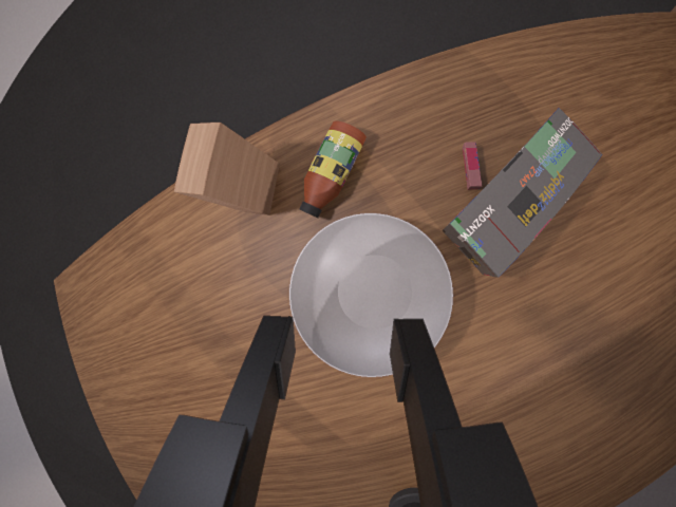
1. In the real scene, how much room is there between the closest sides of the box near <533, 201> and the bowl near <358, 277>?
about 27 mm
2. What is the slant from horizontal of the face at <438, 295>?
about 52°
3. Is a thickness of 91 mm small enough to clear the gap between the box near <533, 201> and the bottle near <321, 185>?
yes
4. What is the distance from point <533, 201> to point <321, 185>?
about 269 mm
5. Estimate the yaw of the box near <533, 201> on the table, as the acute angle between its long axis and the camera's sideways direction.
about 43°
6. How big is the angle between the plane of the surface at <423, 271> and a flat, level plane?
about 37°
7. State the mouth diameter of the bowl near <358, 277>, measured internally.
about 201 mm
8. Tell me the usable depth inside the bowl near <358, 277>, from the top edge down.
about 64 mm
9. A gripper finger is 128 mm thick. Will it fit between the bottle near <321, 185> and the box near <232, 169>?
no
